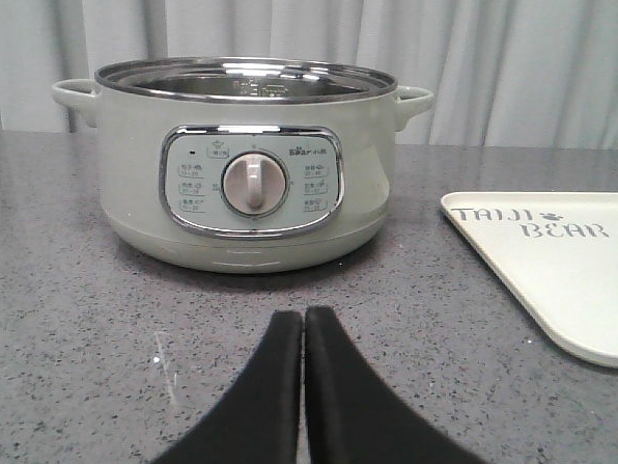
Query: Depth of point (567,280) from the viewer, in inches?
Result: 15.5 inches from the camera.
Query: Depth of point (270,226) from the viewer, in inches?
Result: 13.2 inches from the camera.
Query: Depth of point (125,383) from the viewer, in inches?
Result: 11.0 inches from the camera.
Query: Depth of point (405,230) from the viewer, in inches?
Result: 18.9 inches from the camera.
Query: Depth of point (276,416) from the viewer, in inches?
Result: 3.0 inches from the camera.
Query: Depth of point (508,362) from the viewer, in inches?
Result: 12.2 inches from the camera.
